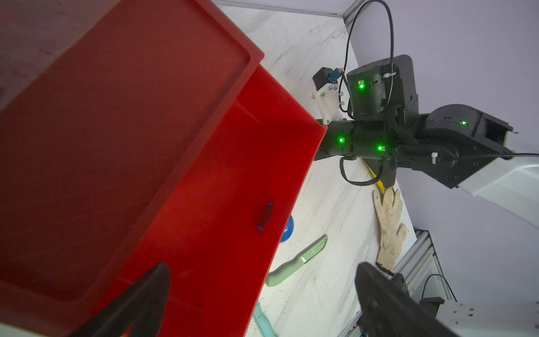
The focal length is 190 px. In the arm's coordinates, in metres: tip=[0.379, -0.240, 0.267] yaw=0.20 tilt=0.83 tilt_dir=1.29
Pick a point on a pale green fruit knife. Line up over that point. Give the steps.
Pale green fruit knife: at (285, 270)
Spot straight below the gripper: (248, 263)
Gap right in the picture ~ 0.172 m
Gap up in the picture ~ -0.071 m
Picture right, in the arm's axes = (cos(yaw), sin(yaw)) = (cos(0.20), sin(0.20)) = (0.980, 0.199)
Picture up, in the arm's axes = (-sin(yaw), cos(yaw)) = (-0.199, 0.980)
Move = gap right * picture right + gap up * picture up = 0.172 * (0.980, 0.199) + (-0.071) * (-0.199, 0.980) = (0.183, -0.035) m
Goal = tip + move = (0.379, -0.240) + (0.183, -0.035) = (0.562, -0.275) m
Length of the move = sqrt(0.183**2 + (-0.035)**2) = 0.186 m
Lined up before the move (within 0.02 m)? 0.186 >= 0.02, so no
